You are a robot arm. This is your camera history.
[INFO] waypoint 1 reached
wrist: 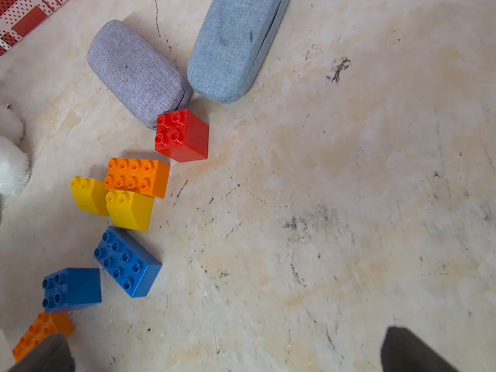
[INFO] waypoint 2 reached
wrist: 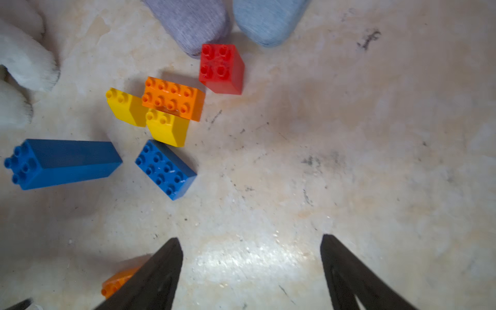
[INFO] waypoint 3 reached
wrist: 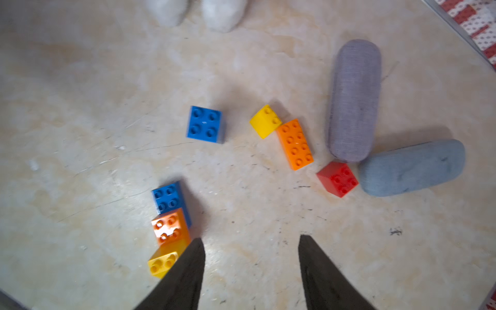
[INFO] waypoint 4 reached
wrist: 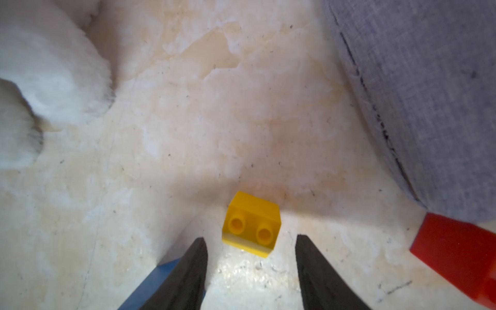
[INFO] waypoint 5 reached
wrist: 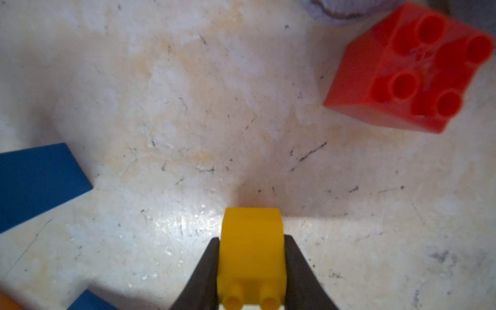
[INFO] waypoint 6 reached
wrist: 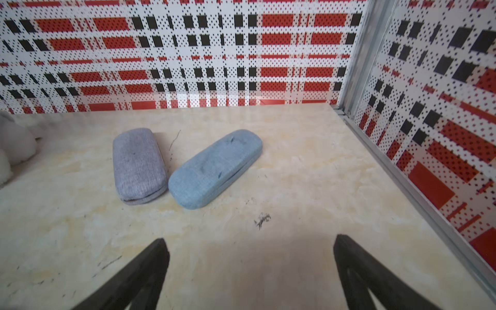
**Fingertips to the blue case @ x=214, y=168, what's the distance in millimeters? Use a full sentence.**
Measured at the fingertips, my distance to the blue case @ x=214, y=168 is 158 mm.

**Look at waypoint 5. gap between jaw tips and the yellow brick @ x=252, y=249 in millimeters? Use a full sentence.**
The distance separating the yellow brick @ x=252, y=249 from the fingertips is 15 mm.

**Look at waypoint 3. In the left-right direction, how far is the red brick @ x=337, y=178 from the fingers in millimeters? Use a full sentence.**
The TCP must translate sideways to align with the red brick @ x=337, y=178, by 118 mm to the right.

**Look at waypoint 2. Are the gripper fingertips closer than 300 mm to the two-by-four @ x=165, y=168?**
yes

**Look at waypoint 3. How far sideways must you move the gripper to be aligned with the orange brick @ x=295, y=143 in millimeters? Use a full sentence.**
Compared with the fingertips, the orange brick @ x=295, y=143 sits off to the side by 64 mm to the right.

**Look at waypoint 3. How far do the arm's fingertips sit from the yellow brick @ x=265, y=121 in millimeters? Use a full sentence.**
The distance separating the yellow brick @ x=265, y=121 from the fingertips is 169 mm.

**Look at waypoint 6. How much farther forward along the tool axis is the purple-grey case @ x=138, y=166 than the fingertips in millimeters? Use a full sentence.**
The gripper's remaining advance to be level with the purple-grey case @ x=138, y=166 is 142 mm.

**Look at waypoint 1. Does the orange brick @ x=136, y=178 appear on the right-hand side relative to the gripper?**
no

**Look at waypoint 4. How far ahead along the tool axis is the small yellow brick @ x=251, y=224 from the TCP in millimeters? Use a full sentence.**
The approach-axis offset between the TCP and the small yellow brick @ x=251, y=224 is 10 mm.

